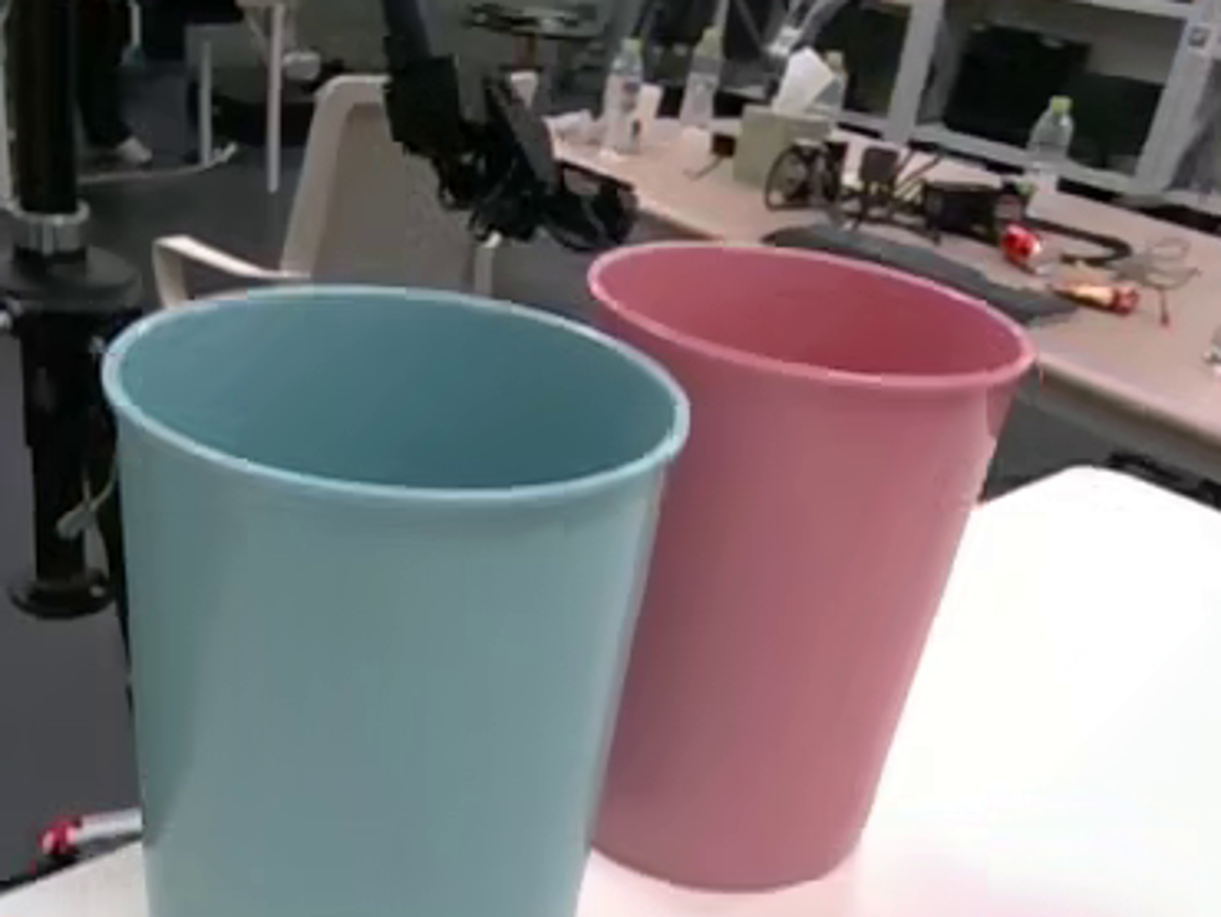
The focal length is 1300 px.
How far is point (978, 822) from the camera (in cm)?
58.6
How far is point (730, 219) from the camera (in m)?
2.054
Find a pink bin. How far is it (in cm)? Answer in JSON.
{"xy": [816, 509], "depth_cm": 43.3}
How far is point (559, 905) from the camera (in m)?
0.417
